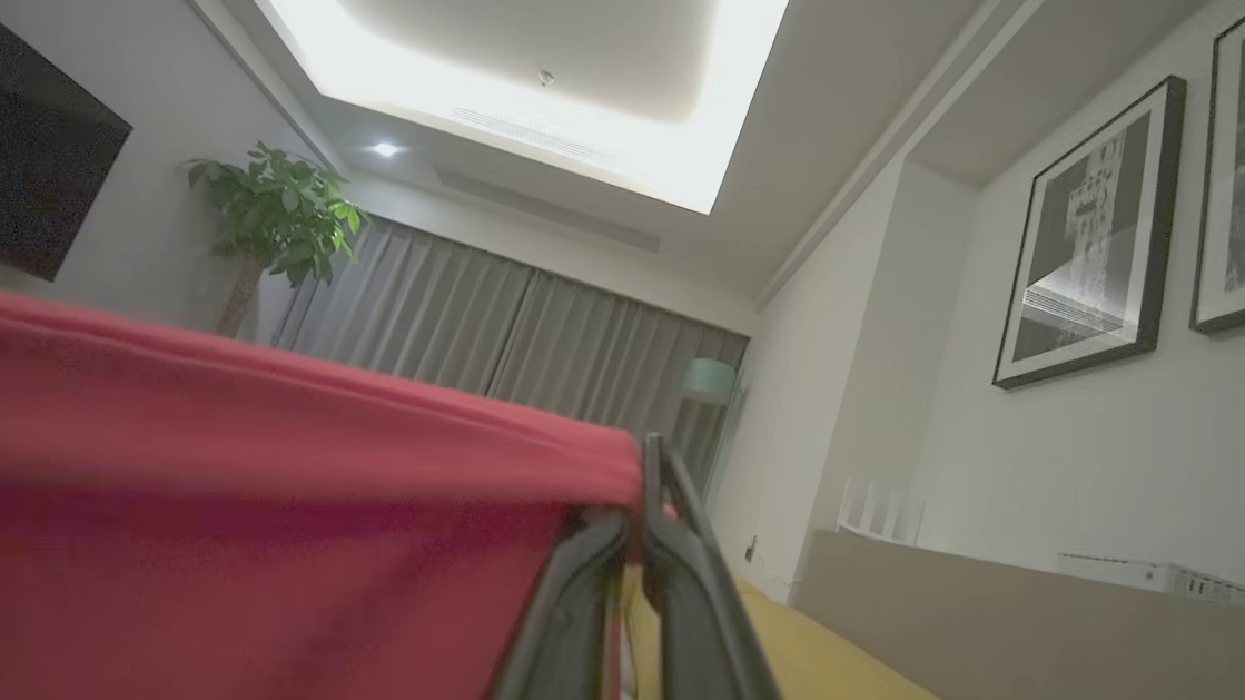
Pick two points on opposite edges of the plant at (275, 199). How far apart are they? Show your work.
Real size ≈ 57.8 cm
Endpoints: (250, 260), (294, 156)
Size in the image = sqrt((294 - 250)^2 + (260 - 156)^2) = 113 px
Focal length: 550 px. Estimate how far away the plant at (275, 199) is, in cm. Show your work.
Depth = focal length * real size / size in the image = 550 * 57.8 / 113 = 281.3 cm
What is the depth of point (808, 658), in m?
0.788
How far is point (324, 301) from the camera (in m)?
3.520
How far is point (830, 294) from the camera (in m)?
2.168
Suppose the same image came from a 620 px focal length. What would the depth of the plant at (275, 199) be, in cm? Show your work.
Depth = focal length * real size / size in the image = 620 * 57.8 / 113 = 317.1 cm
